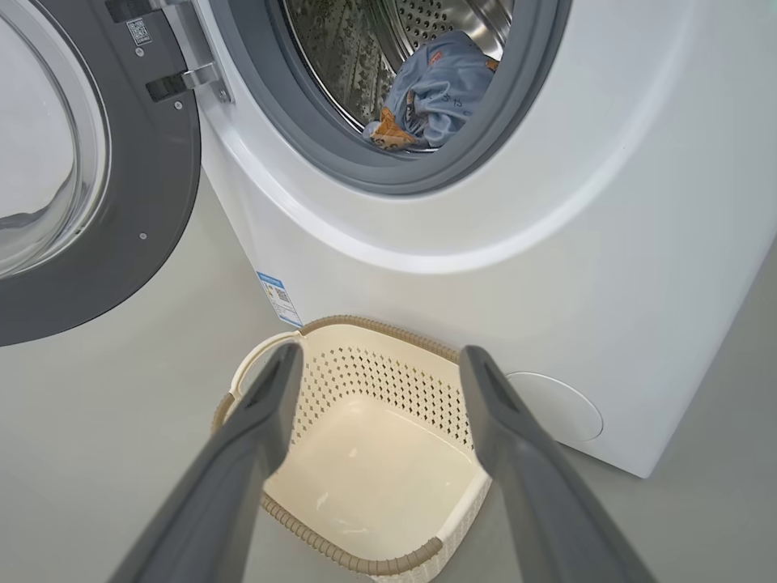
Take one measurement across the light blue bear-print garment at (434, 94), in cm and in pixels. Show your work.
True span: about 12.9 cm
Edges: (407, 142), (468, 37)
Apparent span = sqrt((468 - 407)^2 + (142 - 37)^2) = 121 px
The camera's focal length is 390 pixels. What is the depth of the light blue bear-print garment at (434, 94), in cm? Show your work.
Distance from the camera = focal length * true span / apparent span = 390 * 12.9 / 121 = 41.6 cm
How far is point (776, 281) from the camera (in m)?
0.514
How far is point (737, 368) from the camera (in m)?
0.439
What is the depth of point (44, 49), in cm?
31.8
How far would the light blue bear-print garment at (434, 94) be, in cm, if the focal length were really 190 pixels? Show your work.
Distance from the camera = focal length * true span / apparent span = 190 * 12.9 / 121 = 20.3 cm
